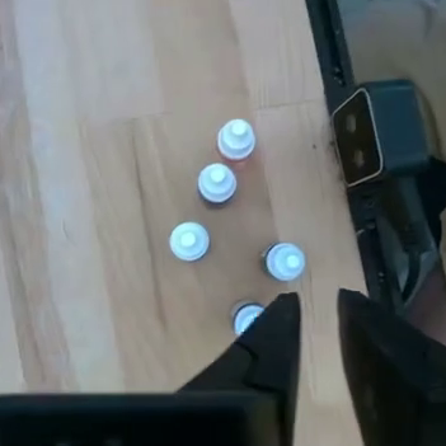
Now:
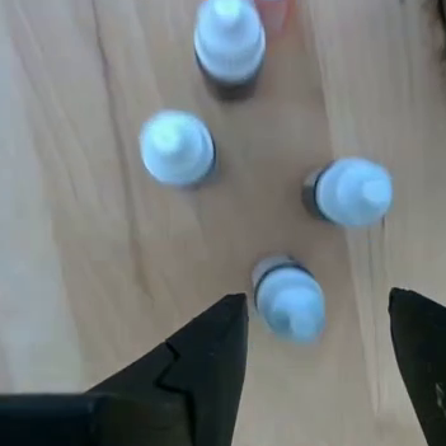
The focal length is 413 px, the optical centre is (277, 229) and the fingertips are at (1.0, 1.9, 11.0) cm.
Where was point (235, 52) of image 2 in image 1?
[221, 193]
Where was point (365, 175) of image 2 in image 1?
[289, 252]
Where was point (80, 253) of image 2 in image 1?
[123, 303]
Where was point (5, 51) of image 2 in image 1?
[82, 183]
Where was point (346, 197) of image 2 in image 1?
[279, 264]
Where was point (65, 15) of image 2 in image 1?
[118, 164]
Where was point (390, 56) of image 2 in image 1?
[309, 179]
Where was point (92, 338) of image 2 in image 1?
[130, 357]
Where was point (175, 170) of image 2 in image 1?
[190, 254]
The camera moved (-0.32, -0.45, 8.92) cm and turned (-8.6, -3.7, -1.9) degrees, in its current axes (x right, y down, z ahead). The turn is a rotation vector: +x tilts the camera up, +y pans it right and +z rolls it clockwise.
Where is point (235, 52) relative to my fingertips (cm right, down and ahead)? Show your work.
In image 1: (221, 193)
Lens distortion: small
Without the rotation = (221, 193) rotated by (8.6, 3.7, 1.9) degrees = (249, 128)
Disparity in y = 128 - 52 = 76 px
Pixels from centre = 128 - 229 = -101 px
Depth = (focal length · move down - pixels from centre · move ahead) / disparity = (413 · (-0.45) - (-101) · 8.92) / 76 = (-185.85 - (-900.92)) / 76 = 715.07 / 76 = 9.4 cm
Right of the camera = (x - centre x) · depth / focal length = (235 - 277) · 9.4 / 413 = -1.0 cm
Down from the camera = (y - centre y) · depth / focal length = (52 - 229) · 9.4 / 413 = -4.0 cm
From the fingertips = (right, down, depth) - fingertips = (-1.0, -4.0, 9.4) - (1.0, 1.9, 11.0) = (-2.0, -5.9, -1.6) cm
Between the fingers? no
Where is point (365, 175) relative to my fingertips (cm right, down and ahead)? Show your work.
In image 1: (289, 252)
Lens distortion: small
Without the rotation = (289, 252) rotated by (8.6, 3.7, 1.9) degrees = (316, 191)
Disparity in x = 316 - 365 = -49 px
Pixels from centre = 316 - 277 = 39 px
Depth = (focal length · move right - pixels from centre · move ahead) / disparity = (413 · (-0.32) - 39 · 8.92) / (-49) = (-132.16 - 347.88) / (-49) = -480.04 / (-49) = 9.8 cm
Right of the camera = (x - centre x) · depth / focal length = (365 - 277) · 9.8 / 413 = 2.1 cm
Down from the camera = (y - centre y) · depth / focal length = (175 - 229) · 9.8 / 413 = -1.3 cm
From the fingertips = (right, down, depth) - fingertips = (2.1, -1.3, 9.8) - (1.0, 1.9, 11.0) = (1.1, -3.2, -1.2) cm
Between the fingers? no
